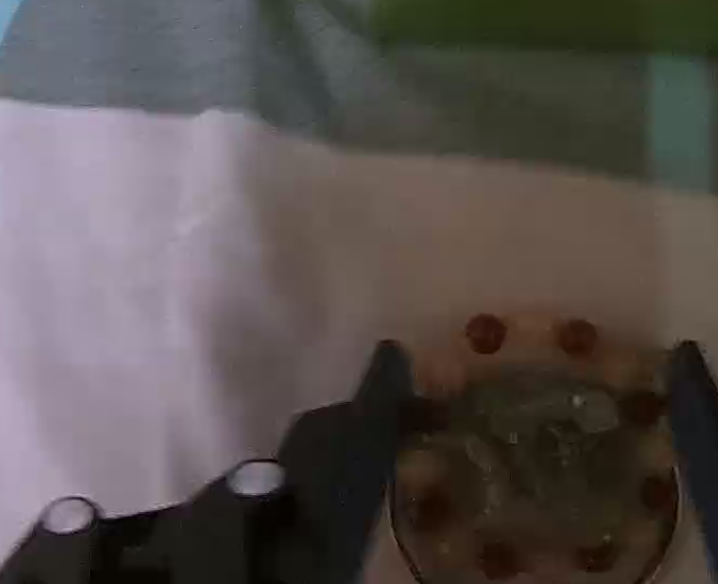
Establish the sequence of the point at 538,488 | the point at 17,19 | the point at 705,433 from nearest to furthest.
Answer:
the point at 705,433, the point at 538,488, the point at 17,19

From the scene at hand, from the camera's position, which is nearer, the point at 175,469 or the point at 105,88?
the point at 175,469

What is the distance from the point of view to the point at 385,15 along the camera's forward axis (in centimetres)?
14.0

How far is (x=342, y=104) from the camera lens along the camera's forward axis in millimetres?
148

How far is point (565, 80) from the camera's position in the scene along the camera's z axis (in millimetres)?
143

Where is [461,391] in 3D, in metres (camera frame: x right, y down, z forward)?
(0.019, 0.019, 0.125)

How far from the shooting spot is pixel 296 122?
0.147 m

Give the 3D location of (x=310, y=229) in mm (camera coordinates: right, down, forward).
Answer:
(-11, -13, 142)

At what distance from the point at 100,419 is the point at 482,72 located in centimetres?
12.0

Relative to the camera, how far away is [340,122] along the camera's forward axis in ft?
0.483

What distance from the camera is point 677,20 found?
0.126 metres

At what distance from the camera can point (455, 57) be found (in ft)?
0.485

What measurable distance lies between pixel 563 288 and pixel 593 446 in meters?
0.037

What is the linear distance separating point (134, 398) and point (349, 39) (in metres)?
0.097

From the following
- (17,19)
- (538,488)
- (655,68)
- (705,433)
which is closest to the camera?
(705,433)

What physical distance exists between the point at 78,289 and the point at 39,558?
0.091 meters

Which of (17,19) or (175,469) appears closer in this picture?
(175,469)

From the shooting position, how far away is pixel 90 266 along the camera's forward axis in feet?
0.489

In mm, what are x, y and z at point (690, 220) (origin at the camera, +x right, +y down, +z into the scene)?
(74, -15, 134)

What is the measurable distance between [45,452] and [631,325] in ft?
0.451

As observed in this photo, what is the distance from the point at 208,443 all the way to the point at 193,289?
32 millimetres

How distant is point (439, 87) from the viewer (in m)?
0.147

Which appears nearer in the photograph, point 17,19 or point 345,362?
point 345,362
